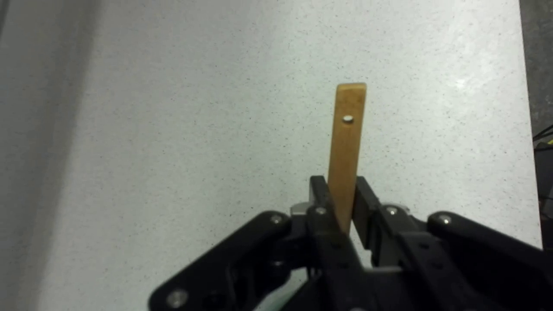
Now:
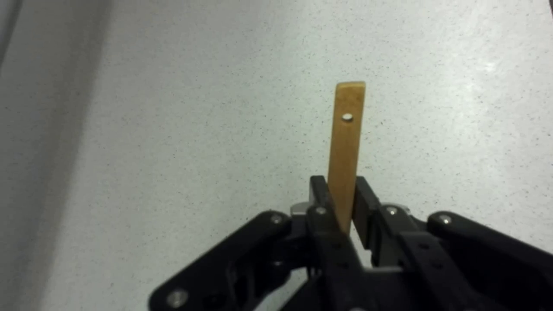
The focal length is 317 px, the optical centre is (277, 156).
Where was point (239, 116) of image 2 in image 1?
[225, 117]
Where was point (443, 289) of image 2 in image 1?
on the gripper
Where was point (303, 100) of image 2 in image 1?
[287, 105]
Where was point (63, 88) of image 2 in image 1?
[55, 79]
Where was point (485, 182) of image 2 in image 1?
[445, 193]
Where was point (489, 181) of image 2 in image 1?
[449, 192]
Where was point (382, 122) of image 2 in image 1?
hidden
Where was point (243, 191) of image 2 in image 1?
[228, 189]
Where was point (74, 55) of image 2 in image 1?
[65, 45]
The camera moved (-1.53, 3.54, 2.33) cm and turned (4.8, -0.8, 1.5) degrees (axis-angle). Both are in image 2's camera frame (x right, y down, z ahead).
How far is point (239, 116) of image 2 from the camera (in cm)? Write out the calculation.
Same point in image 1: (225, 117)
Lens distortion: small
Corrected for the turn = (225, 117) rotated by (-4.8, 0.8, -1.5) degrees = (229, 145)
Disparity in y = 145 - 116 = 29 px
Pixels from centre = 145 - 156 = -11 px
Depth = (focal length · move down - pixels from centre · move ahead) / disparity = (317 · 3.54 - (-11) · 2.33) / 29 = (1122.18 - (-25.63)) / 29 = 1147.81 / 29 = 39.6 cm
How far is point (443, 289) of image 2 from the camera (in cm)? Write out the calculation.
Same point in image 1: it moves with the camera, so can't triangulate
Depth ≈ 7.7 cm
